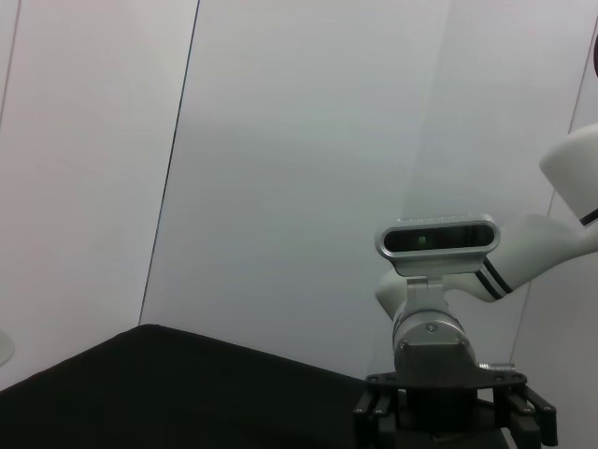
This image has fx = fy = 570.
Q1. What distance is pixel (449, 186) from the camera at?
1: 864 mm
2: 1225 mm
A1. 1: 864 mm

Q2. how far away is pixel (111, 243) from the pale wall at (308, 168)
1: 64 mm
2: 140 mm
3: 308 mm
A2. 3: 308 mm

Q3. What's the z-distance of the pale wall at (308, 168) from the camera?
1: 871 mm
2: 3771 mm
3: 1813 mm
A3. 1: 871 mm

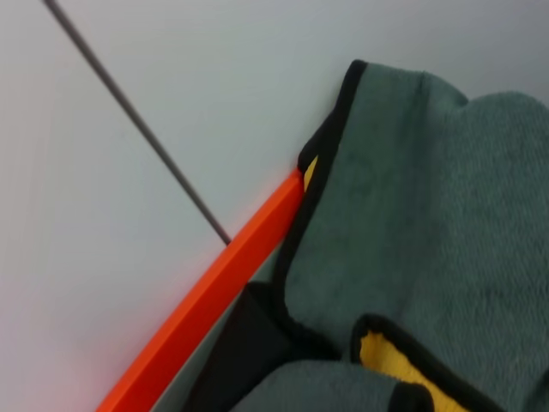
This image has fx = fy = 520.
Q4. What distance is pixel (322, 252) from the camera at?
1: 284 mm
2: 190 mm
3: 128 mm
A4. 1: 284 mm

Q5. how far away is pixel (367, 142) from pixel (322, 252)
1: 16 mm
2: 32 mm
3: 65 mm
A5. 3: 65 mm

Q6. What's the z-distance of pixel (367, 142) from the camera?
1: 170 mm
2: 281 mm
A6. 2: 281 mm

